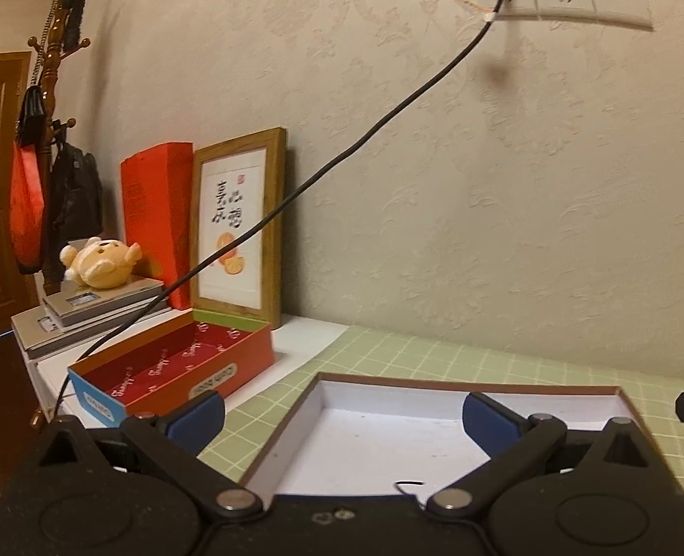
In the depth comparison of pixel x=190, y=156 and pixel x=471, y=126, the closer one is pixel x=471, y=126.
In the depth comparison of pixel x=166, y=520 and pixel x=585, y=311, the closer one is pixel x=166, y=520.
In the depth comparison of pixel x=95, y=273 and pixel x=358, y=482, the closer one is pixel x=358, y=482.
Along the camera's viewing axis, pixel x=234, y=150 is 67.0 centimeters out.
